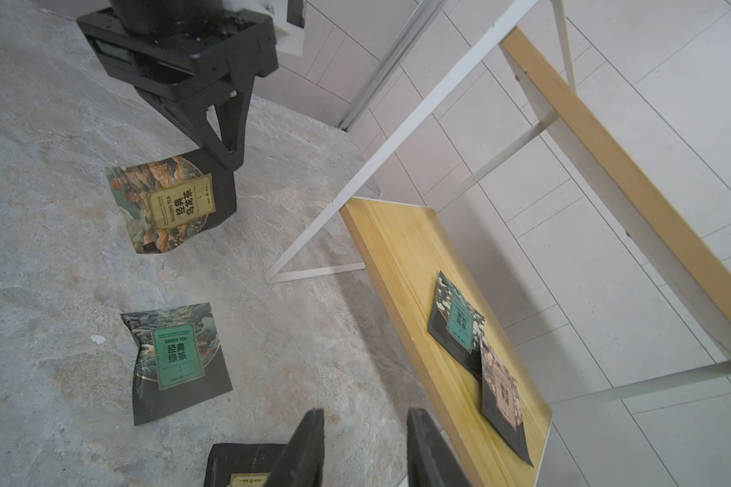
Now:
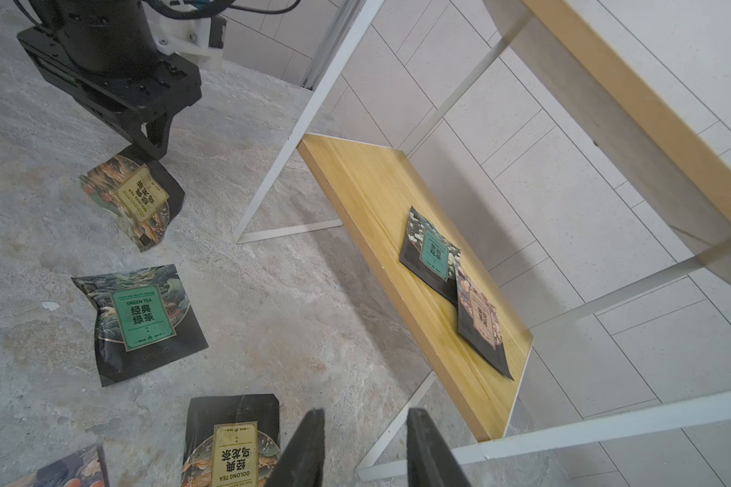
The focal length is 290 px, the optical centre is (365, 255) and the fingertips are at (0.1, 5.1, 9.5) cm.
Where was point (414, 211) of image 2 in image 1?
[443, 276]
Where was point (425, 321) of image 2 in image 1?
[448, 394]
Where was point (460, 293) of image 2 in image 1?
[484, 368]
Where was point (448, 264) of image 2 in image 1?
[473, 334]
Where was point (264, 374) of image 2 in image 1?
[281, 422]
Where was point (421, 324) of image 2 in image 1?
[443, 397]
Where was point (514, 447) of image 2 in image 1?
out of view
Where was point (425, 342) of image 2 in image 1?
[446, 416]
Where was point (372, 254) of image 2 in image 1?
[402, 323]
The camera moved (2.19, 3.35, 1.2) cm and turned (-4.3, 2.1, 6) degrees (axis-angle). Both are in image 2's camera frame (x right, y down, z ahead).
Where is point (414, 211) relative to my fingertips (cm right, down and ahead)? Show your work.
In image 1: (443, 276)
Lens distortion: small, but non-square pixels can throw off triangulation
Depth by eye ≈ 32.5 cm
Right of the camera ≈ 5.5 cm
Down from the camera ≈ -4.6 cm
Offset = (right, down, depth) − fingertips = (5.5, -4.6, 32.5) − (0.1, 5.1, 9.5) = (5.4, -9.7, 23.0) cm
Is that point where the fingertips would close? no
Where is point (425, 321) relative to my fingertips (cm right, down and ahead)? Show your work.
In image 1: (448, 394)
Lens distortion: small, but non-square pixels can throw off triangulation
Depth by eye ≈ 23.7 cm
Right of the camera ≈ 5.0 cm
Down from the camera ≈ 5.0 cm
Offset = (right, down, depth) − fingertips = (5.0, 5.0, 23.7) − (0.1, 5.1, 9.5) = (4.9, -0.1, 14.2) cm
Is that point where the fingertips would close? no
